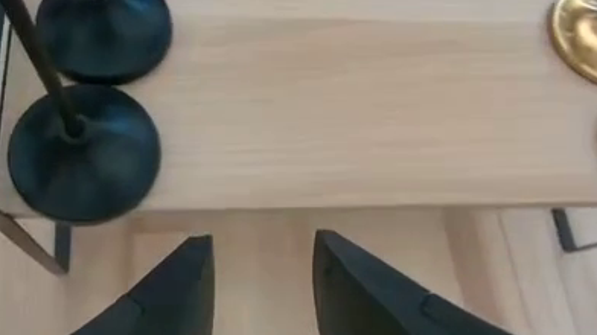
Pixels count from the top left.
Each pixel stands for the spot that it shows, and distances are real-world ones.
the spot at pixel column 104, row 166–the spot at pixel column 530, row 73 distance	0.24 metres
the spot at pixel column 530, row 73 vs the spot at pixel column 177, row 47 farther	The spot at pixel column 530, row 73
3D dist the spot at pixel column 177, row 47 to the spot at pixel column 258, row 28	0.05 metres
deeper object, the spot at pixel column 186, row 328 vs the spot at pixel column 15, row 28	The spot at pixel column 15, row 28
depth at the spot at pixel column 104, row 166	0.20 metres
est. distance the spot at pixel column 369, row 146 to the spot at pixel column 186, row 328	0.20 metres
the spot at pixel column 369, row 146 depth from viewpoint	0.26 metres
viewer distance to the spot at pixel column 258, row 28	0.27 metres
